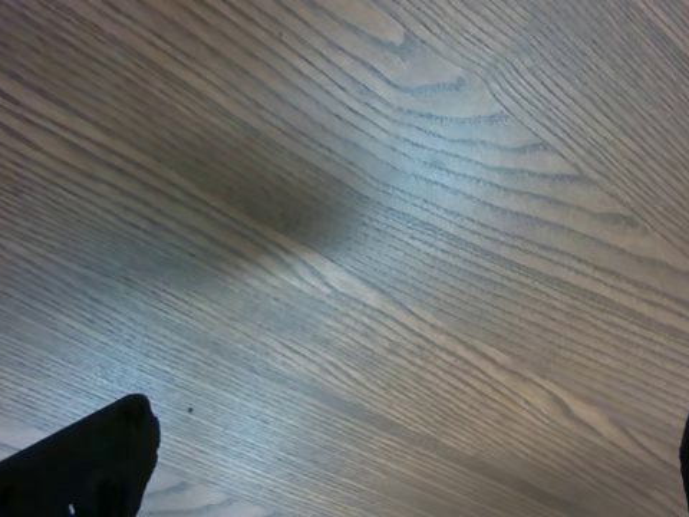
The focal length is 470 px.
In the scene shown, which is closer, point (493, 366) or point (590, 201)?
point (590, 201)

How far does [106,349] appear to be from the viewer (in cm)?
26.2

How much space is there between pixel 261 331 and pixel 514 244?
0.514 ft

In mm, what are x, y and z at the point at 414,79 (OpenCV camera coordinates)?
(36, -93, 240)

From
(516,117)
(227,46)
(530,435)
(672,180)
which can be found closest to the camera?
(227,46)

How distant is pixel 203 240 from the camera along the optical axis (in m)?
0.251

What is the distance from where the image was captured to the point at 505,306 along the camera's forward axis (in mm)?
284

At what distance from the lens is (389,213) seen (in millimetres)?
259

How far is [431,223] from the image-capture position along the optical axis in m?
0.263

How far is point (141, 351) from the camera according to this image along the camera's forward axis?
26.4cm

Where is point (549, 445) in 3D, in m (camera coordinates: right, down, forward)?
(0.147, 0.135, 0.320)

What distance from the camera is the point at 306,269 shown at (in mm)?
262

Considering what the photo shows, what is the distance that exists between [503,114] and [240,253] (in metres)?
0.162

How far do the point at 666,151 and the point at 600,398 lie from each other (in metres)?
0.173

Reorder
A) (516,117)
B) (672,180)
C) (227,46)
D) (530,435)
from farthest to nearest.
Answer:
(530,435) → (672,180) → (516,117) → (227,46)

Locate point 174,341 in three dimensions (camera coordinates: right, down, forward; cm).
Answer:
(-9.2, 4.5, 26.5)

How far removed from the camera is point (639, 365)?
311 millimetres

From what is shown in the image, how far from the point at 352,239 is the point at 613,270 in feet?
0.568

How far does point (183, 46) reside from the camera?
8.86 inches

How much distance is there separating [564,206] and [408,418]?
166mm

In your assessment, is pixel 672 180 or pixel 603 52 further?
pixel 672 180

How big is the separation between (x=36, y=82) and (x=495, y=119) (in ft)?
0.732
